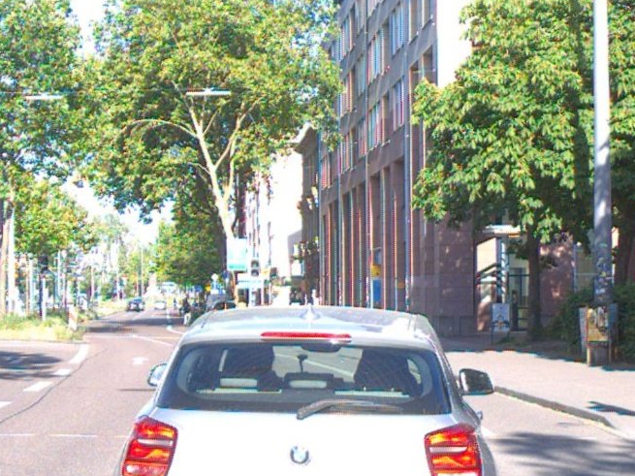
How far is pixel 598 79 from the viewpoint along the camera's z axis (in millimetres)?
33633

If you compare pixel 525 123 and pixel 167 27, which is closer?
pixel 525 123

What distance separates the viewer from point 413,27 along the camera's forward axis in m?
65.8

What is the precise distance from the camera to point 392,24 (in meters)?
71.7

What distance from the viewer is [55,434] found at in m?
17.1

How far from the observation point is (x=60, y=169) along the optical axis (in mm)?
61736

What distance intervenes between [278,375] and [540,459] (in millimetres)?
6722

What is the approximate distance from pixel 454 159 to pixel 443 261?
2068 centimetres

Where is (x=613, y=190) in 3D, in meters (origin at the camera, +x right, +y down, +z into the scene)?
(6.88, -1.06, 36.42)

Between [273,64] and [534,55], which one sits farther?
[273,64]

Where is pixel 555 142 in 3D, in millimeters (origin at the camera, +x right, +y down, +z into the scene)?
(5493, -2089, 36211)

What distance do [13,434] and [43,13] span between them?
44.3 m

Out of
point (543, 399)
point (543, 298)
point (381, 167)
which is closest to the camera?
point (543, 399)

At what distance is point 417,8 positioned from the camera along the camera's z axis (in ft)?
216

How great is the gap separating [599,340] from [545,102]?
581cm

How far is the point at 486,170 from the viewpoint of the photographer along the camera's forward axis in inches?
1434

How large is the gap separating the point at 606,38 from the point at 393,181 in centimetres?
3779

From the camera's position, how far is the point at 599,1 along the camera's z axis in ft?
111

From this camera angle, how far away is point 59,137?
200 ft

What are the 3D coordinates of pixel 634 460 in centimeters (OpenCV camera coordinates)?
(304, 203, 1494)

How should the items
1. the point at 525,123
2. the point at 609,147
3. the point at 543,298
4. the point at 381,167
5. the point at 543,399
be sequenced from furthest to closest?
the point at 381,167
the point at 543,298
the point at 525,123
the point at 609,147
the point at 543,399

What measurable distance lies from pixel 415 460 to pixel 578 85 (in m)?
29.2

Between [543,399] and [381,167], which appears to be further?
[381,167]
